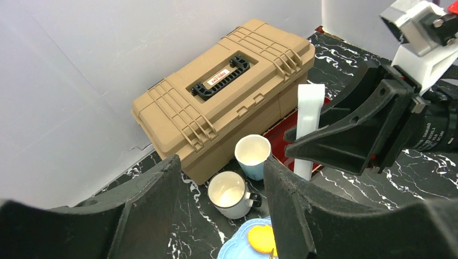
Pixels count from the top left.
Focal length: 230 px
Work out which of the small white label @ (218, 76) and the tan toolbox @ (218, 102) is closer to the camera.
the tan toolbox

What's the depth of the black handle @ (255, 196) in this frame in centimeters?
49.6 centimetres

How long is the white mug @ (231, 198) physically in centimeters?
11.2 centimetres

Depth to the white mug @ (231, 198), please. Give it in centimeters.
50.4 centimetres

